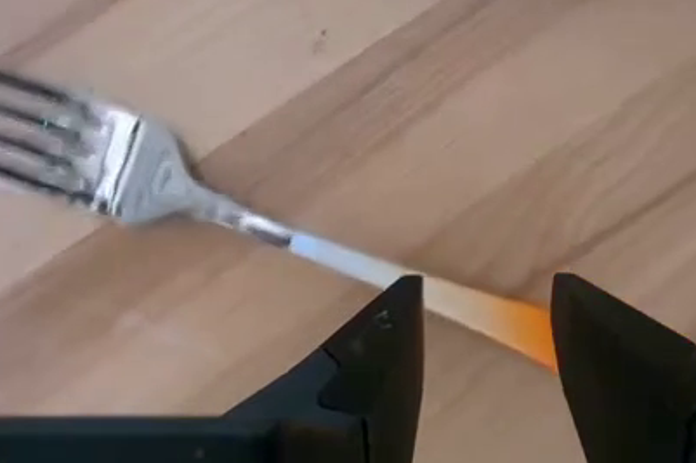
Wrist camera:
To grab the fork, do I steer left or right? Return JSON.
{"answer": "left"}

vertical offset, wrist-cam image, gripper line to the fork
Measure in millimeters. Return JSON. Positive means down.
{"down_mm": -24}

Tell me whether the jaws would still fall short of the fork once pushed 80 mm along their axis. Return JSON.
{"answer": false}

